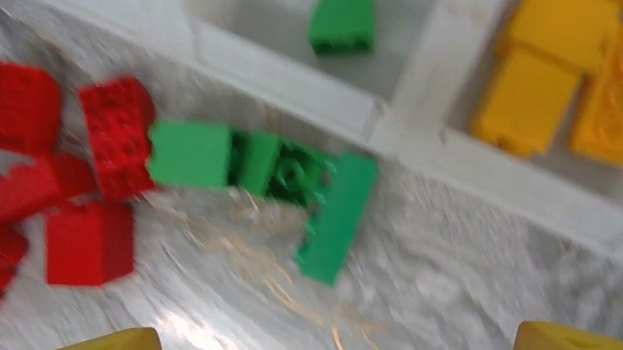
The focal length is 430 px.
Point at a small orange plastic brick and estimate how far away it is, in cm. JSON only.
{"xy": [616, 112], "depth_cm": 20.4}
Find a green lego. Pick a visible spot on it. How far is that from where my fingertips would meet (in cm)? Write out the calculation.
Where the fingertips would meet: at (338, 347), depth ≈ 9.3 cm
Green lego: at (340, 30), depth ≈ 20.1 cm
Ahead = object depth − fingertip depth = 20.1 − 9.3 = 10.8 cm
Right of the fingertips ≈ 0.2 cm
Down from the fingertips ≈ -10.8 cm
Total distance = √(ahead² + right² + down²) = √(10.8² + 0.2² + (-10.8)²) = 15.3 cm
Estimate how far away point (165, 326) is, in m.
0.248
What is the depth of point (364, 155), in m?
0.235
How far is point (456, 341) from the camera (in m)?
0.231
